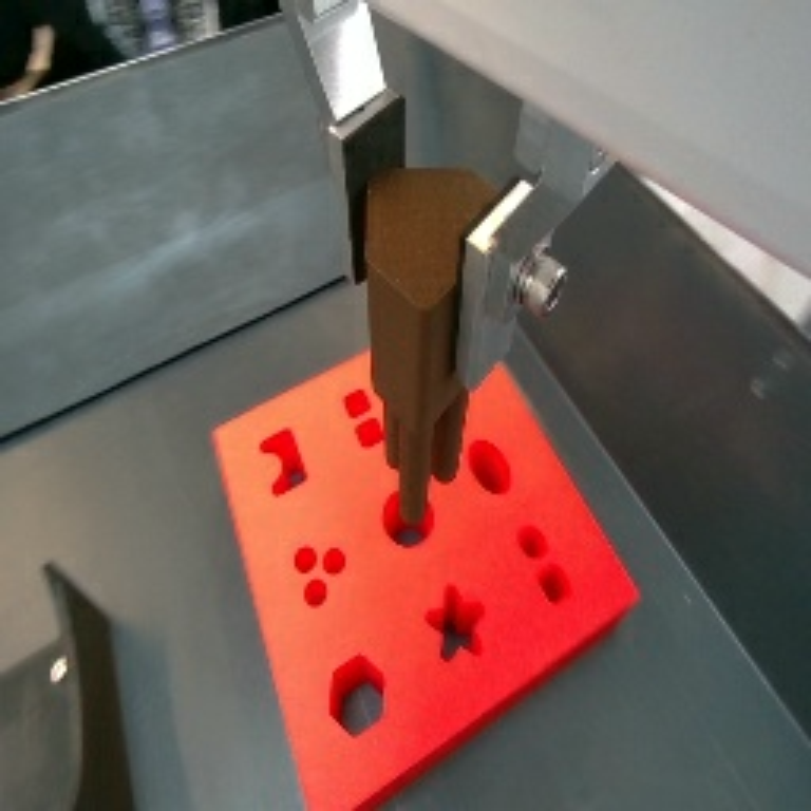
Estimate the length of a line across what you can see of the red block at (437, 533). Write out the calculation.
True size ≈ 22.7 cm
Opposite edges: (265, 635), (560, 461)
Apparent size = √((560 - 265)² + (635 - 461)²) = 342 px
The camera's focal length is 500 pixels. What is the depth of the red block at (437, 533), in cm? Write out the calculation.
Depth = focal length · true size / apparent size = 500 · 22.7 / 342 = 33.2 cm
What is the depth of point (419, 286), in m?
0.119
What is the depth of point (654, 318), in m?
0.355
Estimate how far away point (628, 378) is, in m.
0.390
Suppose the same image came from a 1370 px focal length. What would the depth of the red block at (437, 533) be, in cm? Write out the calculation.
Depth = focal length · true size / apparent size = 1370 · 22.7 / 342 = 90.9 cm
